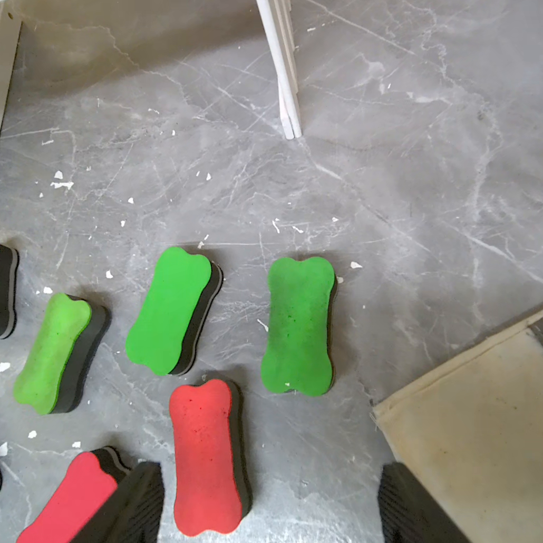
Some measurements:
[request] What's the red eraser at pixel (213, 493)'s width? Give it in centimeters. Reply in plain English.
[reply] The real-world width of the red eraser at pixel (213, 493) is close to 3.6 centimeters.
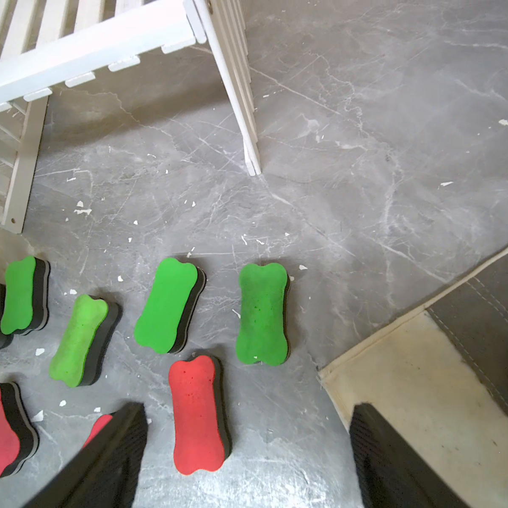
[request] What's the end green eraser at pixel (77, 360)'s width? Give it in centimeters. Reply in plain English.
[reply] The real-world width of the end green eraser at pixel (77, 360) is close to 3.8 centimeters.
